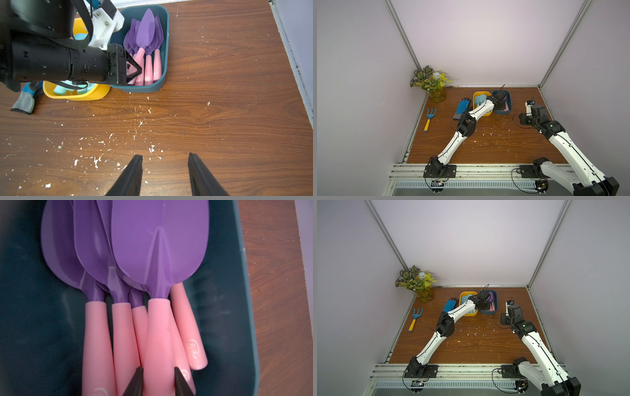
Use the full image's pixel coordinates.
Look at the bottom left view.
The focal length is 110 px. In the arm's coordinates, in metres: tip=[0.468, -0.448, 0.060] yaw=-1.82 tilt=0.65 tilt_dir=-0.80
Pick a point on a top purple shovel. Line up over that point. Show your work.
Top purple shovel: at (159, 250)
Where the gripper would land: (156, 368)
Offset right in the picture ≈ -0.003 m
Offset up in the picture ≈ 0.090 m
Picture right, in the arm's axes = (cos(yaw), sin(yaw)) = (cos(-1.82), sin(-1.82)) = (-0.247, -0.969)
Picture up, in the arm's axes = (-sin(yaw), cos(yaw)) = (0.969, -0.247)
Move = offset right × picture right + offset up × picture up = -0.003 × (-0.247, -0.969) + 0.090 × (0.969, -0.247) = (0.088, -0.019) m
Goal = tip + move = (0.468, -0.448) + (0.088, -0.019) = (0.556, -0.467) m
Length of the move = √(0.088² + (-0.019)²) = 0.090 m
Lined up before the move (within 0.02 m)? 0.090 ≥ 0.02, so no
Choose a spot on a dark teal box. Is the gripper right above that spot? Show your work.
Dark teal box: at (243, 284)
Where the gripper would land: (156, 368)
Offset right in the picture ≈ 0.075 m
Offset up in the picture ≈ 0.069 m
Picture right, in the arm's axes = (cos(yaw), sin(yaw)) = (cos(-1.82), sin(-1.82)) = (-0.247, -0.969)
Picture up, in the arm's axes = (-sin(yaw), cos(yaw)) = (0.969, -0.247)
Move = offset right × picture right + offset up × picture up = 0.075 × (-0.247, -0.969) + 0.069 × (0.969, -0.247) = (0.048, -0.090) m
Goal = tip + move = (0.468, -0.448) + (0.048, -0.090) = (0.516, -0.538) m
Length of the move = √(0.048² + (-0.090)²) = 0.102 m
Lined up (within 0.02 m)? 0.102 ≥ 0.02, so no
